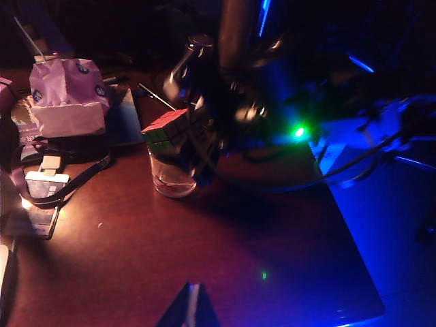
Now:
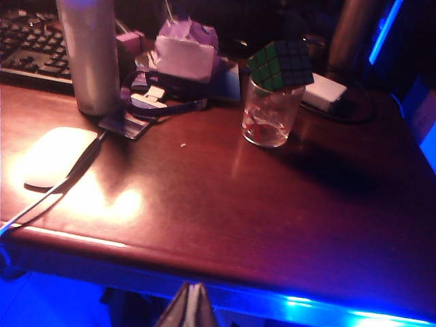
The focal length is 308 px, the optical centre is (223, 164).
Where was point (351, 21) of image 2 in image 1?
[233, 26]
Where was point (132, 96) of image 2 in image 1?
[27, 177]
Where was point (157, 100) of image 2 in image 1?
[56, 172]
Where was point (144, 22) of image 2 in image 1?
[3, 43]
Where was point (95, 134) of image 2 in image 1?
[5, 247]
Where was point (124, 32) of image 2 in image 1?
out of view
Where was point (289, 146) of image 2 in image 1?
[201, 188]
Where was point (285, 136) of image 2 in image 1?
[194, 184]
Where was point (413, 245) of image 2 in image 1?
[310, 264]
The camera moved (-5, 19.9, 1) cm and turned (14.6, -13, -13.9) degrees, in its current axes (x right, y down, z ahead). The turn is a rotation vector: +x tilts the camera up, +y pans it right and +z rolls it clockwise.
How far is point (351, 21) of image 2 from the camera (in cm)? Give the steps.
Match in image 1: (233, 26)
Lens distortion: small
With the camera's turn undone = (233, 26) rotated by (-14.6, 13, 13.9) degrees = (324, 122)
Disparity in y = 122 − 21 = 101 px
Pixels from centre = 122 − 164 = -42 px
Depth = (focal length × move down − pixels from centre × move ahead) ÷ disparity = (308 × 19.9 − (-42) × 1) ÷ 101 = (6129.2 − (-42)) ÷ 101 = 6171.2 ÷ 101 = 61.1 cm
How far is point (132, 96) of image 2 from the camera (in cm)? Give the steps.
Match in image 1: (27, 177)
Lens distortion: small
With the camera's turn undone = (27, 177) rotated by (-14.6, 13, 13.9) degrees = (104, 215)
Disparity in y = 215 − 96 = 119 px
Pixels from centre = 215 − 164 = 51 px
Depth = (focal length × move down − pixels from centre × move ahead) ÷ disparity = (308 × 19.9 − 51 × 1) ÷ 119 = (6129.2 − 51) ÷ 119 = 6078.2 ÷ 119 = 51.1 cm
